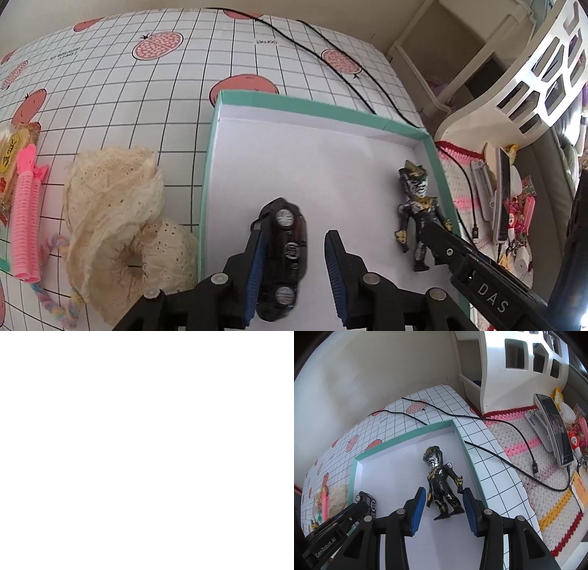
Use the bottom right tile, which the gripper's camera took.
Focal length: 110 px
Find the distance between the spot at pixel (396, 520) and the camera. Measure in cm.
approx. 6.4 centimeters
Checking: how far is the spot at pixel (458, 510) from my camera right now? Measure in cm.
approx. 11.6 centimeters
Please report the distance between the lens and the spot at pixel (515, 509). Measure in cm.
approx. 12.4 centimeters
